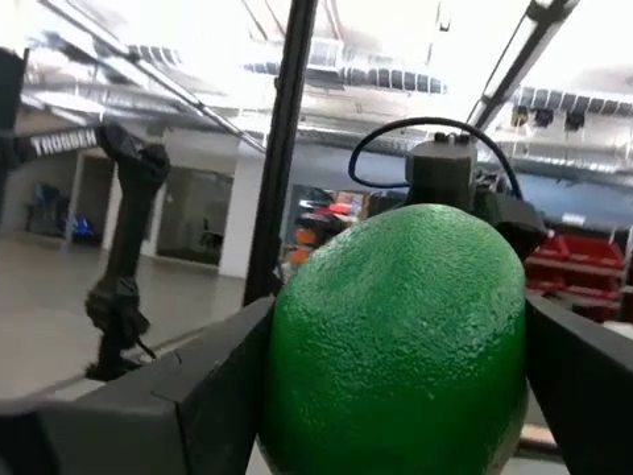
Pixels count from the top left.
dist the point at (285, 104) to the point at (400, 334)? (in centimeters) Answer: around 66.2 centimeters
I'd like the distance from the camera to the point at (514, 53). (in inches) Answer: around 86.7 inches
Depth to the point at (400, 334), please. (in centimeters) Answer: around 7.6 centimeters
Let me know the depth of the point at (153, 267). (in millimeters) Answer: around 5423 millimeters
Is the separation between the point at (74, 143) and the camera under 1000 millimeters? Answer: yep
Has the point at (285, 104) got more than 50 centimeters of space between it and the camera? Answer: yep
